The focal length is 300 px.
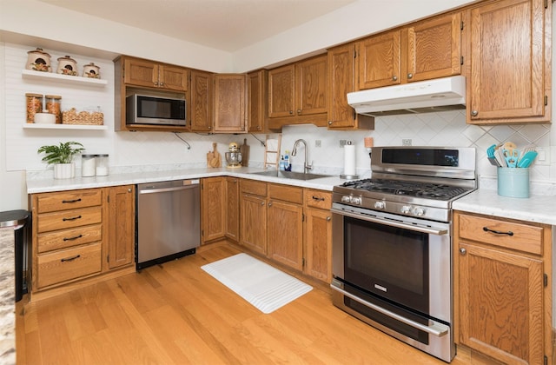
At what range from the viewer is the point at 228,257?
3406mm

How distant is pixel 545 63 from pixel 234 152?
3185mm

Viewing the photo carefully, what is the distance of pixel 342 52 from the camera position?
2.72 metres

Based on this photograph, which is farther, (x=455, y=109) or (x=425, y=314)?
(x=455, y=109)

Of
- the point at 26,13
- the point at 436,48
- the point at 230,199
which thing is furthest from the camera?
the point at 230,199

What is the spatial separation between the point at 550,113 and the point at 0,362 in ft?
8.22

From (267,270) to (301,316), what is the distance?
2.74 ft

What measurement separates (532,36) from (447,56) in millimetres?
445

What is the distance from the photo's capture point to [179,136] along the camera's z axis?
13.0 feet

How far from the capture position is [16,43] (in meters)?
2.79

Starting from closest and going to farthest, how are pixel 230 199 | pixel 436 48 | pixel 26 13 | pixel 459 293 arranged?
pixel 459 293, pixel 436 48, pixel 26 13, pixel 230 199

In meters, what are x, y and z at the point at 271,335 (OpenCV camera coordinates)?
(-0.04, 1.04, 2.05)

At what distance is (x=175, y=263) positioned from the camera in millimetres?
3256

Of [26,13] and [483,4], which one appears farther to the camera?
[26,13]

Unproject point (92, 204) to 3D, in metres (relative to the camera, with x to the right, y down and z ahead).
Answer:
(-1.66, 0.20, 2.71)

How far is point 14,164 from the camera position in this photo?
2.82 metres

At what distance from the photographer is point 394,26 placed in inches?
91.5

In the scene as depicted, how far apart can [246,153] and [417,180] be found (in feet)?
8.09

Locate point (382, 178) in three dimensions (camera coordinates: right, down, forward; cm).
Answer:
(94, -4, 273)

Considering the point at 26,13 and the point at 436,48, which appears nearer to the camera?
the point at 436,48

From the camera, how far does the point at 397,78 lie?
7.66 ft

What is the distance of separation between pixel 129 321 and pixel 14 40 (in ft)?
8.74

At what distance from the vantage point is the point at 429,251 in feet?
6.07
